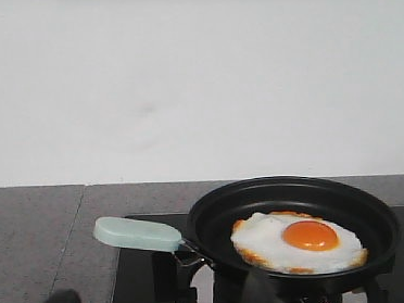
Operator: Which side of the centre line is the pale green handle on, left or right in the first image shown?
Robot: left
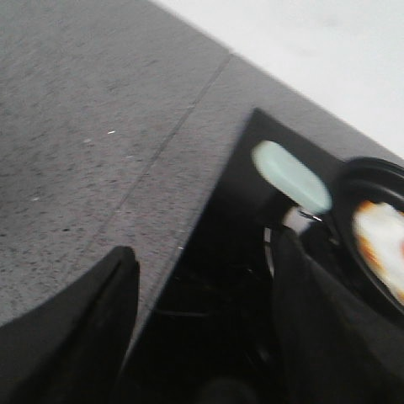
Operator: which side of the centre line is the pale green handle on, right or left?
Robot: right
